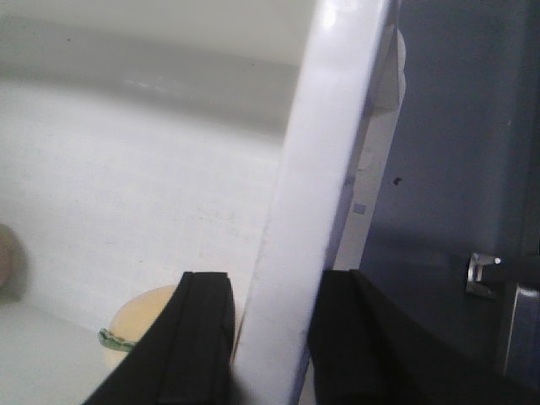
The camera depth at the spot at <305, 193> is 9.1 cm.
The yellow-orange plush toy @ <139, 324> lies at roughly 27.4 cm from the camera.
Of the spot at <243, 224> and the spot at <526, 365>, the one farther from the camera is the spot at <526, 365>.
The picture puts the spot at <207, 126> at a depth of 33.6 cm.
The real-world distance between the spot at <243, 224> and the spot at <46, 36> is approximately 25.4 cm.
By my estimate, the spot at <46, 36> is 38.3 cm from the camera.
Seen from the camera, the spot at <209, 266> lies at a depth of 32.6 cm.
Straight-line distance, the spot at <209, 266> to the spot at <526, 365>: 93.7 cm.
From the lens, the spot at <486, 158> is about 109.6 cm away.
